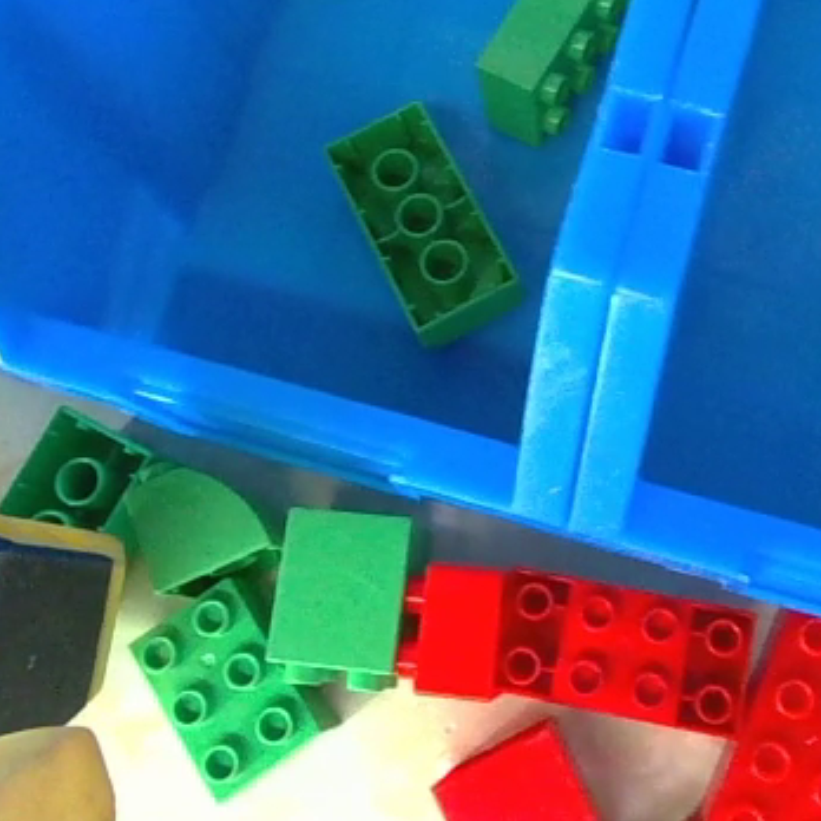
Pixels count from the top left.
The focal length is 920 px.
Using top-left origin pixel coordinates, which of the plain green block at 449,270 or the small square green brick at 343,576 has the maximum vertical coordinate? The small square green brick.
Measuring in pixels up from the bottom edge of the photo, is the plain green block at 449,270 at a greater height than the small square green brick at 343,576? Yes.
